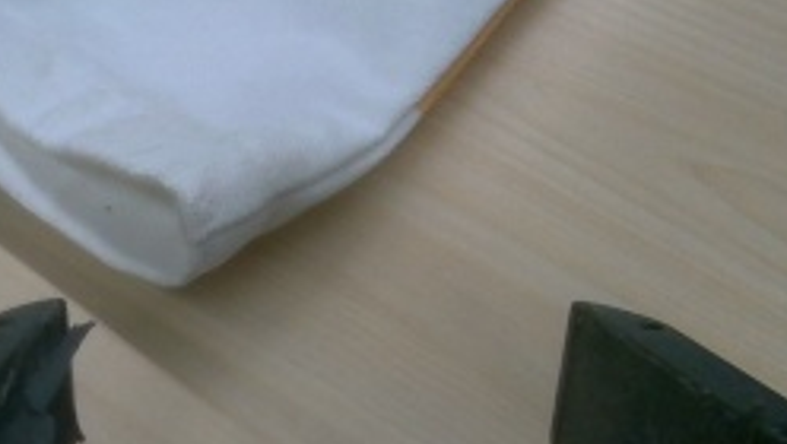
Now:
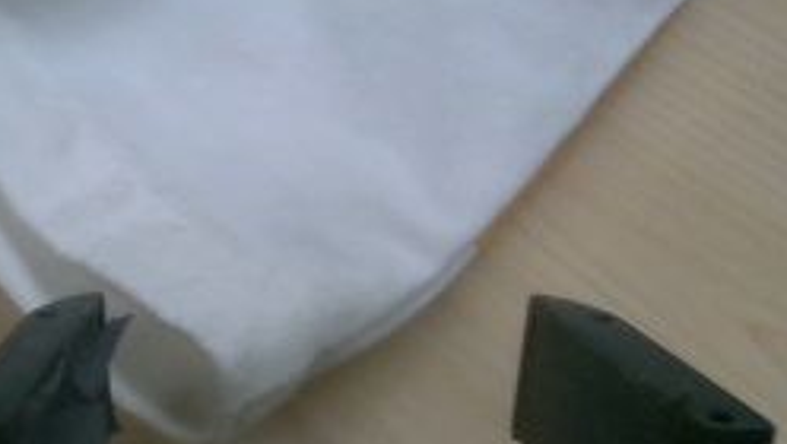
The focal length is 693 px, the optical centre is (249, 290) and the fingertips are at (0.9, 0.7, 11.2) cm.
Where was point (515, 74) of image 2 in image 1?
out of view
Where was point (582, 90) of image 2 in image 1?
out of view
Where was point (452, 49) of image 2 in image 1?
out of view
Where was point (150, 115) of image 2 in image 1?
[122, 45]
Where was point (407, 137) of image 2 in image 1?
[350, 27]
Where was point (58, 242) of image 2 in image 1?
[45, 138]
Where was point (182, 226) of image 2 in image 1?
[150, 116]
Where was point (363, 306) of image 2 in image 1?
[313, 156]
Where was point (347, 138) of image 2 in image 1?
[296, 36]
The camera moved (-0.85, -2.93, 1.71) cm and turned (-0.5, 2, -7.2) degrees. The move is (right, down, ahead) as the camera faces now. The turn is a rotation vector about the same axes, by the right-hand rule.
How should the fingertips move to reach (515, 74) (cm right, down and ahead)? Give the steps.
Match in image 1: out of view, so can't triangulate
Estimated depth ≈ 16.4 cm
Right of the camera = (x - centre x) · depth / focal length = (515 - 249) · 16.4 / 693 = 6.3 cm
Down from the camera = (y - centre y) · depth / focal length = (74 - 290) · 16.4 / 693 = -5.1 cm
From the fingertips = (right, down, depth) - fingertips = (6.3, -5.1, 16.4) - (0.9, 0.7, 11.2) = (5.4, -5.8, 5.2) cm
Is that point where the fingertips would close? no
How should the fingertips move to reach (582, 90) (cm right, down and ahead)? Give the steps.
Match in image 1: out of view, so can't triangulate
Estimated depth ≈ 16.6 cm
Right of the camera = (x - centre x) · depth / focal length = (582 - 249) · 16.6 / 693 = 8.0 cm
Down from the camera = (y - centre y) · depth / focal length = (90 - 290) · 16.6 / 693 = -4.8 cm
From the fingertips = (right, down, depth) - fingertips = (8.0, -4.8, 16.6) - (0.9, 0.7, 11.2) = (7.1, -5.5, 5.4) cm
Is that point where the fingertips would close? no
